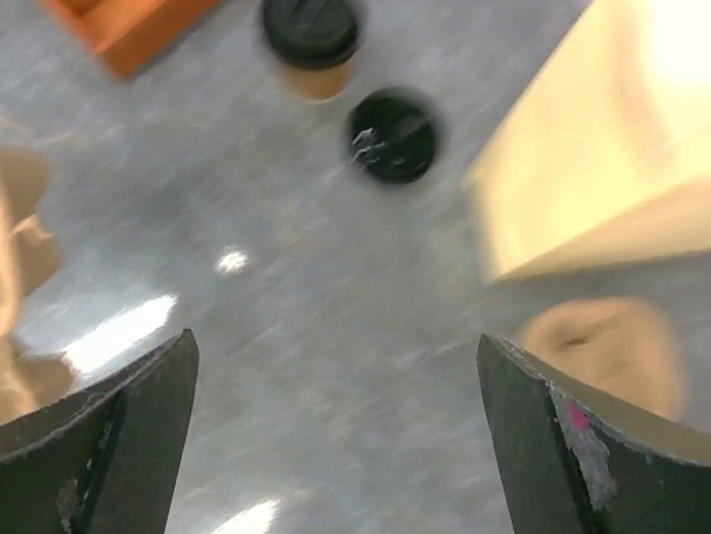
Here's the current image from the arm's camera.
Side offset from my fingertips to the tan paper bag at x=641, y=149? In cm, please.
14 cm to the right
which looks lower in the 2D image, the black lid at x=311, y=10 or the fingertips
the fingertips
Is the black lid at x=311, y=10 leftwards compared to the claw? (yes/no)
yes
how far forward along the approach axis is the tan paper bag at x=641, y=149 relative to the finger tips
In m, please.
~0.13 m
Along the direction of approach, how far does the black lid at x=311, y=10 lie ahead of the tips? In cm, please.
~36 cm
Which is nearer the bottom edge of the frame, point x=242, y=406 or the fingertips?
point x=242, y=406
